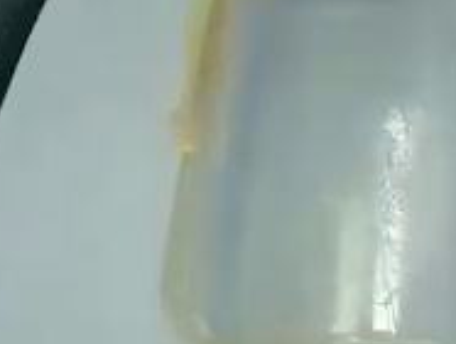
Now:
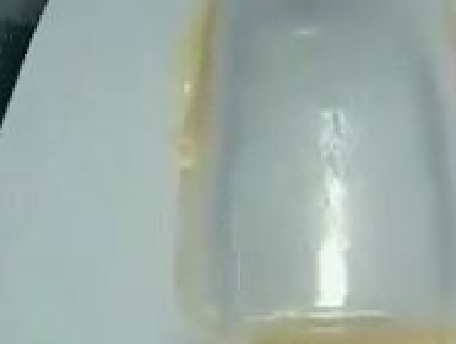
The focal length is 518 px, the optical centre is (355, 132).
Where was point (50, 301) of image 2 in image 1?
[42, 291]
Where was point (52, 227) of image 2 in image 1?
[49, 212]
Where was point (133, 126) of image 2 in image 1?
[143, 107]
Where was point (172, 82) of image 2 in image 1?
[189, 60]
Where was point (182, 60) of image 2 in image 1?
[201, 37]
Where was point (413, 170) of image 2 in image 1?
[447, 174]
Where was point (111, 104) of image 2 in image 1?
[121, 81]
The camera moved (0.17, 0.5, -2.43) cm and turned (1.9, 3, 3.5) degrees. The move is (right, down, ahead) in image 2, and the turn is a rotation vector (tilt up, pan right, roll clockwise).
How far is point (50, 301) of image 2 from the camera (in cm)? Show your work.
In image 1: (42, 291)
Lens distortion: too large to triangulate
Depth ~ 20.0 cm
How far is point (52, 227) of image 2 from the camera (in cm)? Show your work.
In image 1: (49, 212)
Lens distortion: too large to triangulate
Depth ~ 21.7 cm
